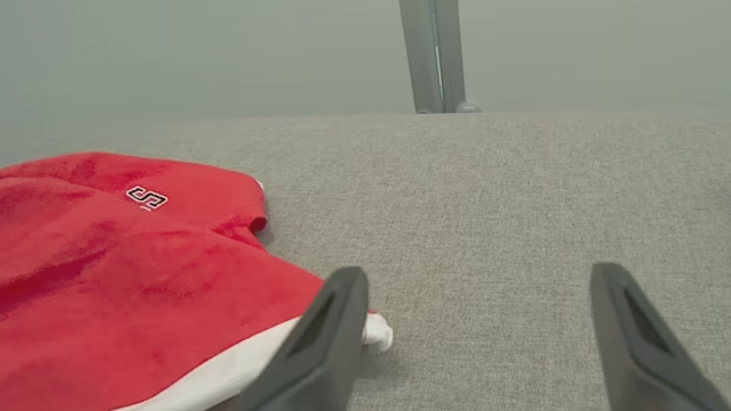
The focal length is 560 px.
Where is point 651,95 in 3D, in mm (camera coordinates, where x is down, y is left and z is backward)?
(-137, -349, -650)

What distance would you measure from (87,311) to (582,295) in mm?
209

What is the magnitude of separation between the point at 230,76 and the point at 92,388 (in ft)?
2.05

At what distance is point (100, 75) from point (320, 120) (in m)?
0.52

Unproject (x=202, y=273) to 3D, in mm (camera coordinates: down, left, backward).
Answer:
(29, 67, -247)

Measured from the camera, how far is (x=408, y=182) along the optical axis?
1.097ft

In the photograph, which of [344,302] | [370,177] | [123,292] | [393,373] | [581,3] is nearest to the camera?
[344,302]

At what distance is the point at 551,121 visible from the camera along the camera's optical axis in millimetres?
388

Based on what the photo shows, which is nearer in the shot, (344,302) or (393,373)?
(344,302)

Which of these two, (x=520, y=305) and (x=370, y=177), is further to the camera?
(x=370, y=177)

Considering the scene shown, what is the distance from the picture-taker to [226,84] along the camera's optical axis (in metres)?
0.81

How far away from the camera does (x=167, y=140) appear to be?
0.45 metres

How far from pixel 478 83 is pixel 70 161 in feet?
1.65

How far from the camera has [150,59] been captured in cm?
81.8

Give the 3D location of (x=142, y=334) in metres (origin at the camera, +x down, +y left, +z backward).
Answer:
(0.052, 0.088, -0.240)

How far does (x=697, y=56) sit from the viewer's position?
610 mm

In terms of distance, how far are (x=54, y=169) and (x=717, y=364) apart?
1.102 ft

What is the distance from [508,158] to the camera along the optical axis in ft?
1.12

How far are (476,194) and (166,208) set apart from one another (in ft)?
0.54

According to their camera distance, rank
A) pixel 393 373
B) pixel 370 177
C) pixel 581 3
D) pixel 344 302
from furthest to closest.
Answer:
pixel 581 3 > pixel 370 177 > pixel 393 373 > pixel 344 302

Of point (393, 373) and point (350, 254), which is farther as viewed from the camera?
point (350, 254)

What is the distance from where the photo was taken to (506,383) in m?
0.20

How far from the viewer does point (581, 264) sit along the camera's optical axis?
9.67 inches
